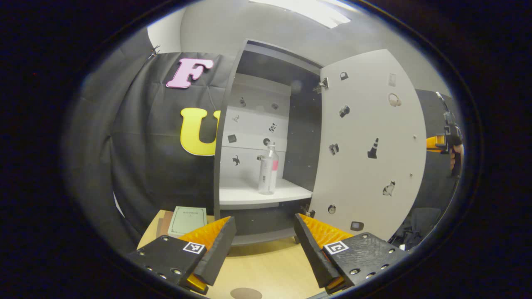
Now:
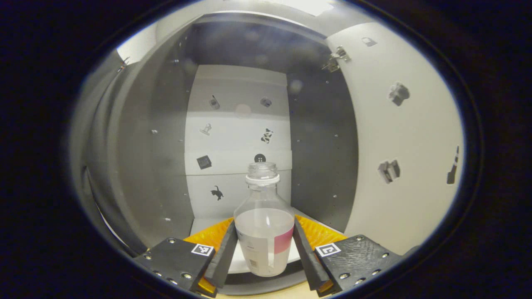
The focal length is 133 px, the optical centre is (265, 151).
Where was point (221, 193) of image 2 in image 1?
[239, 160]
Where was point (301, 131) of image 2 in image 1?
[294, 127]
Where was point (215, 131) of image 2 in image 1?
[241, 120]
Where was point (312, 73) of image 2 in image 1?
[307, 91]
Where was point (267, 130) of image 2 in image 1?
[273, 124]
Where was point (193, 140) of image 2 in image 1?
[227, 124]
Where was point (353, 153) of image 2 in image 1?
[319, 140]
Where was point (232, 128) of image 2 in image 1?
[252, 120]
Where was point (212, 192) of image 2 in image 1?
[233, 159]
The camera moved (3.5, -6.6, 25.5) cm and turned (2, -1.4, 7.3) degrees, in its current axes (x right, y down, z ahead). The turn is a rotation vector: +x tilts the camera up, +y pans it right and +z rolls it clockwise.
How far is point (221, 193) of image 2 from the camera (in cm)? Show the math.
In image 1: (239, 160)
Lens distortion: too large to triangulate
Depth by eye ≈ 38.7 cm
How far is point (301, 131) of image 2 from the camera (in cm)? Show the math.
In image 1: (294, 127)
Lens distortion: small
Corrected for the turn = (294, 127) rotated by (-2, 1.4, -7.3) degrees = (294, 128)
Disparity in x = 294 - 301 = -7 px, too small to triangulate
Depth by eye ≈ 41.5 cm
